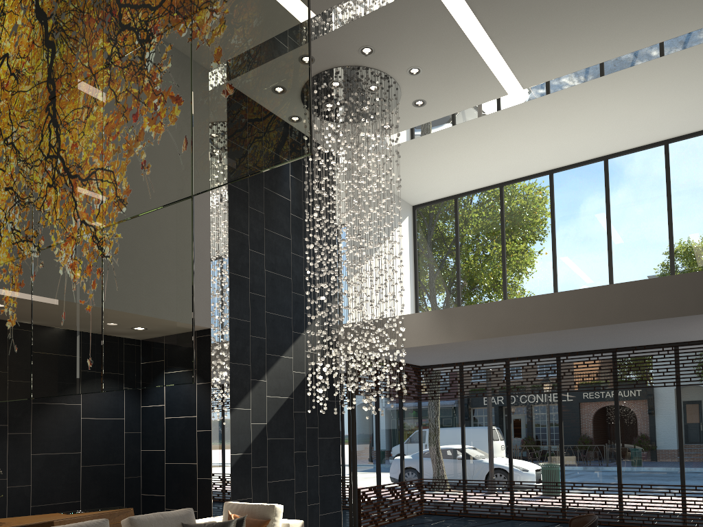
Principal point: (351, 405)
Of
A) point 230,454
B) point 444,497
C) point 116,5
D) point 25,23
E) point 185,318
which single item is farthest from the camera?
point 444,497

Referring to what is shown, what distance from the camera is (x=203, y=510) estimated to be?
6.94 metres

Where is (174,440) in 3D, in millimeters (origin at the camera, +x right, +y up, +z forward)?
(-2170, -424, 7265)

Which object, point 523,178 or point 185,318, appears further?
point 523,178

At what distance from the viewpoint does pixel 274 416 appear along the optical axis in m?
7.85

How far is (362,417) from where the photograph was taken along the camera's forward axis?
9622 millimetres

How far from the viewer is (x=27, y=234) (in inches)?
90.8

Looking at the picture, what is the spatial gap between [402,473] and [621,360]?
4.05 meters

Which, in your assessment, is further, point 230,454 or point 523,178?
point 523,178

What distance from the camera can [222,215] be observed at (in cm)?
722

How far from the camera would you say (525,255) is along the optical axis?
10.2 m

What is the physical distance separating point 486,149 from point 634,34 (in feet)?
9.24

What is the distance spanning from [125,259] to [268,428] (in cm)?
584

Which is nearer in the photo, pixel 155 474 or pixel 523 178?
pixel 155 474

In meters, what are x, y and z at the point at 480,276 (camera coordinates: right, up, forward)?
(2.34, 2.34, 10.69)

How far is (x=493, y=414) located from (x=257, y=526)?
6117 millimetres

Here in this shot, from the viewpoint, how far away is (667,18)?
6.41 meters

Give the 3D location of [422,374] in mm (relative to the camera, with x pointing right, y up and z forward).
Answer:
(1343, 592, 11185)

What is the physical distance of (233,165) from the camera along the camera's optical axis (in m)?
1.69

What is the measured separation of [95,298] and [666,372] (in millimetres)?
8960

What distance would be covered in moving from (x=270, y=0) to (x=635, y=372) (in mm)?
8922

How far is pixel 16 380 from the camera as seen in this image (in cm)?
232

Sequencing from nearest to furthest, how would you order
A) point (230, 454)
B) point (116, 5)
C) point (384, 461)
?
1. point (116, 5)
2. point (230, 454)
3. point (384, 461)
